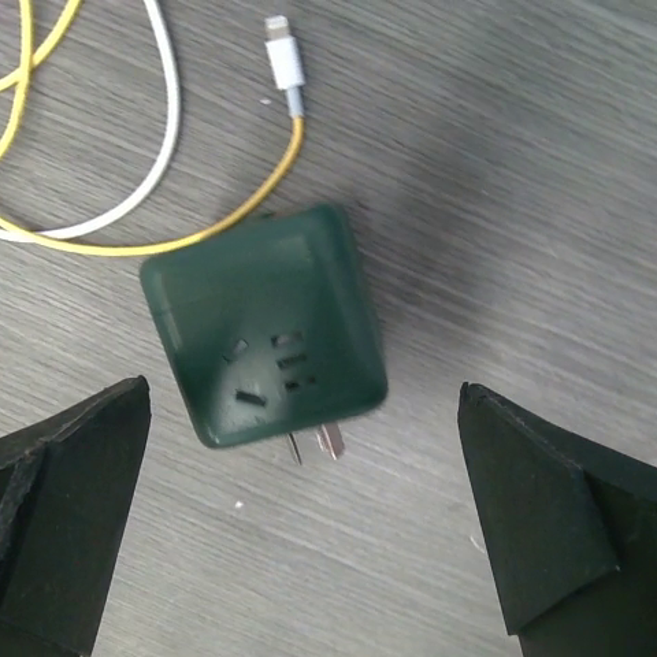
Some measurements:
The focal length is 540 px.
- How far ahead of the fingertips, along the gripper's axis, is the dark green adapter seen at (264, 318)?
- 0.9 centimetres
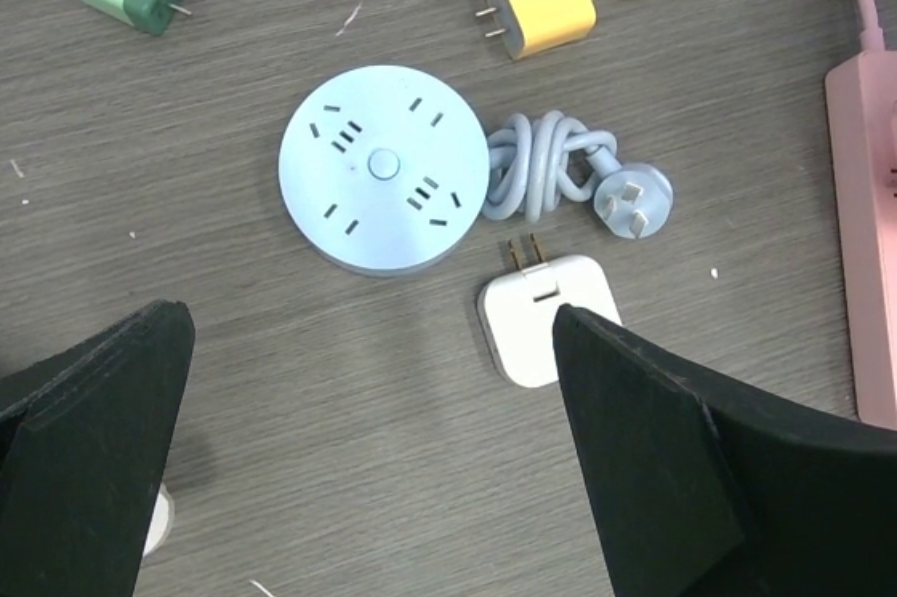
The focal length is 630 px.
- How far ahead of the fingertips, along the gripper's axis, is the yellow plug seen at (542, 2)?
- 21.7 centimetres
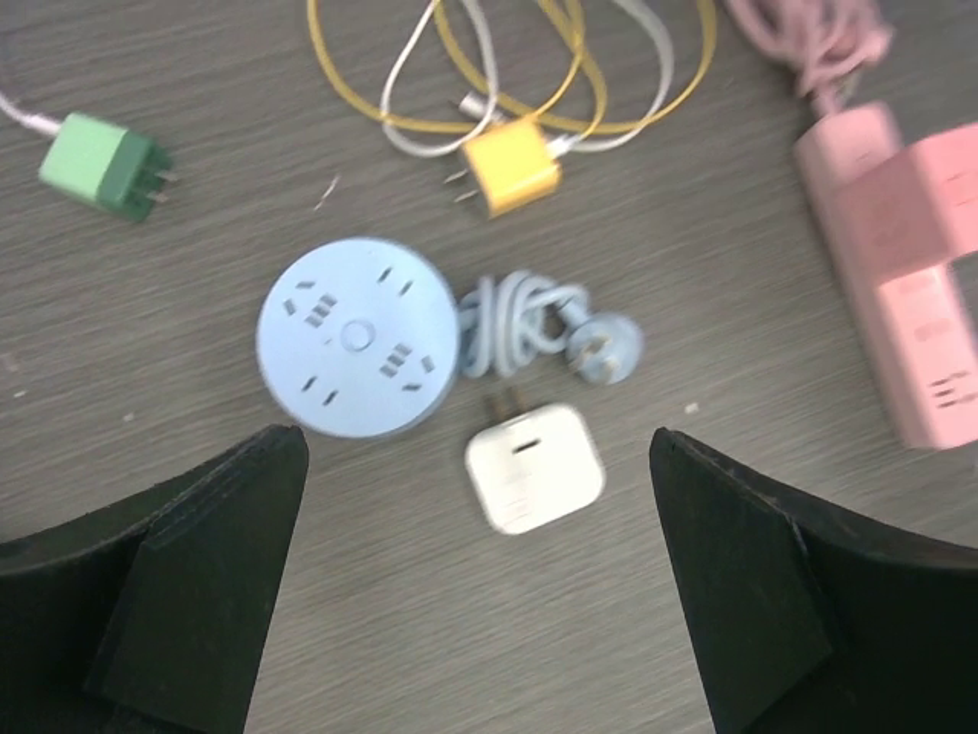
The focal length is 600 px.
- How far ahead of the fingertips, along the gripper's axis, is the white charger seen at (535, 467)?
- 8.0 centimetres
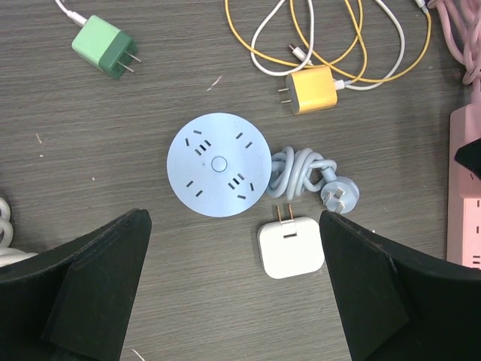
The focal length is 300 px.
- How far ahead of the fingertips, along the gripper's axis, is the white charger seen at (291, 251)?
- 5.6 centimetres
